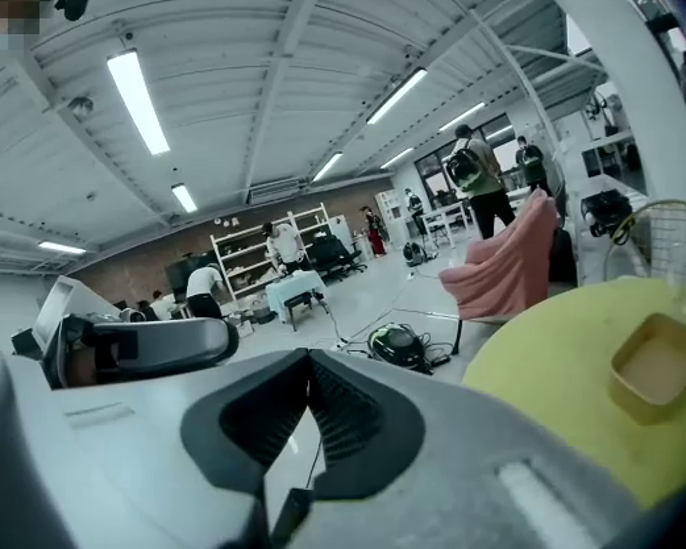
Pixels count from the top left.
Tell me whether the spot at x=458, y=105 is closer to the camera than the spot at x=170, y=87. No
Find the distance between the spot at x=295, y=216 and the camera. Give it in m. 4.75
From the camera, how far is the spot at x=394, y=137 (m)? 4.36
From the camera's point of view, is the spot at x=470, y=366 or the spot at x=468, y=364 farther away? spot at x=468, y=364
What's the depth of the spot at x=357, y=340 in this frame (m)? 1.92
